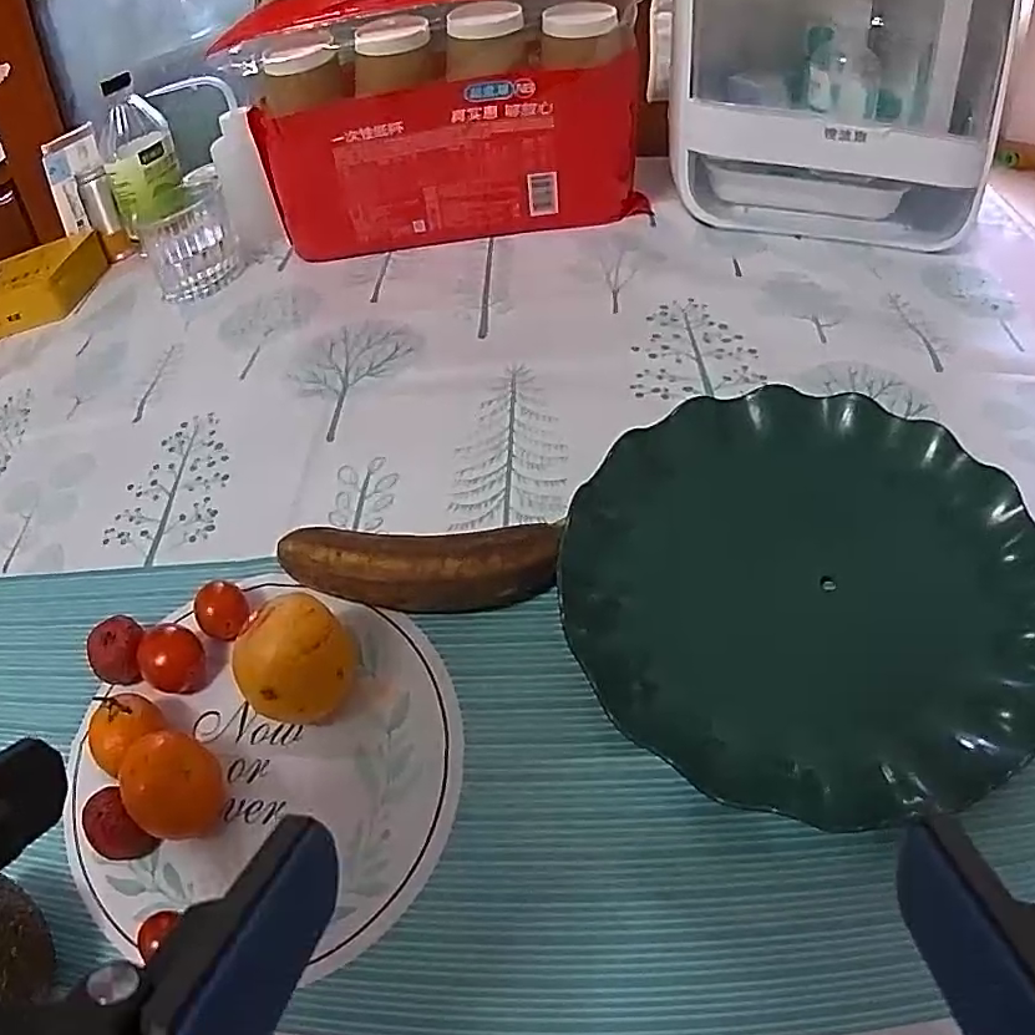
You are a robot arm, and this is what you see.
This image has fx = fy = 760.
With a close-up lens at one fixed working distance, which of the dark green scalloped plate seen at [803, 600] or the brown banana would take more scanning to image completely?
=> The dark green scalloped plate
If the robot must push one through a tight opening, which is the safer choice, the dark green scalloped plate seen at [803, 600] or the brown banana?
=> The brown banana
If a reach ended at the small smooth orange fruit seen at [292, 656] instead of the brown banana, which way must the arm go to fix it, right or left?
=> Right
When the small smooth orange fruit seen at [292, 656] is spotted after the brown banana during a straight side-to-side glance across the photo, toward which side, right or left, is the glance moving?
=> Left
